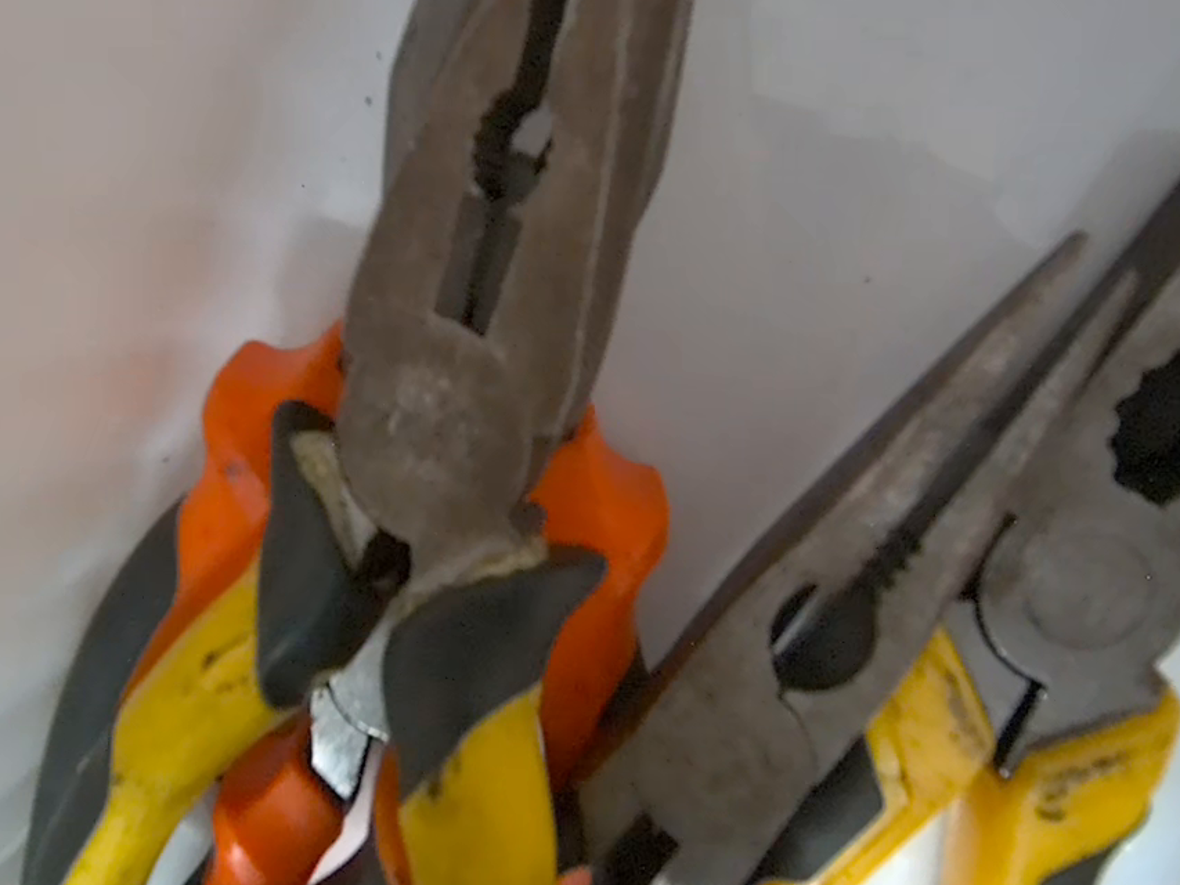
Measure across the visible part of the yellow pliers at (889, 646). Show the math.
Real span ≈ 5.0 cm
Edges: (726, 583), (1168, 756)
Span in the image = sqrt((1168 - 726)^2 + (756 - 583)^2) = 475 px
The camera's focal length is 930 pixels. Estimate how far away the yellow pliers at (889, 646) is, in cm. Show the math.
Depth = focal length * real span / span in the image = 930 * 5.0 / 475 = 9.8 cm
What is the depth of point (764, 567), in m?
0.09
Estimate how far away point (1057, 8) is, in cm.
9.4
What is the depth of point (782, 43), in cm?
9.9
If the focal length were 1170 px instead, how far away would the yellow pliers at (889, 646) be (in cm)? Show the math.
Depth = focal length * real span / span in the image = 1170 * 5.0 / 475 = 12.3 cm
